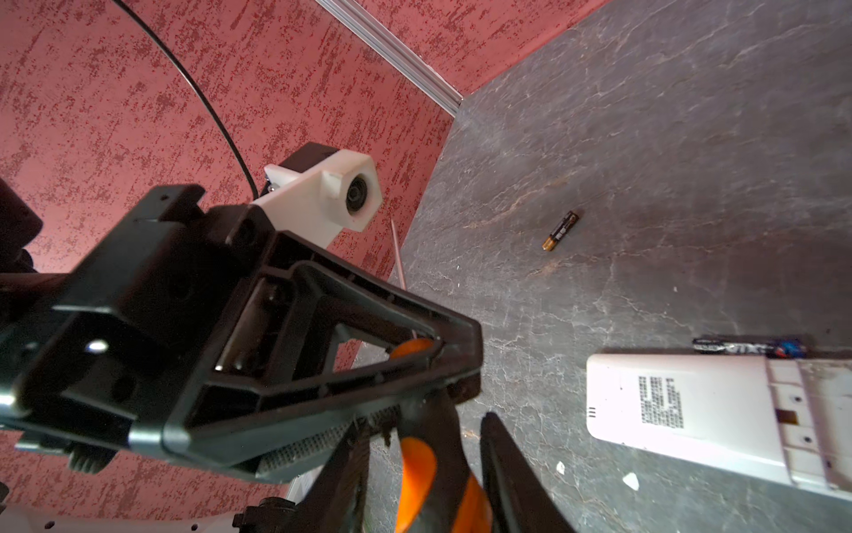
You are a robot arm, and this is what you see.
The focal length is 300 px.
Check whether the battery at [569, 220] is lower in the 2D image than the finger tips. No.
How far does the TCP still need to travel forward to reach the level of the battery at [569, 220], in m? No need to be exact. Around 0.22 meters to go.
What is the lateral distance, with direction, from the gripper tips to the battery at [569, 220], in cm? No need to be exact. Maybe 15 centimeters right.
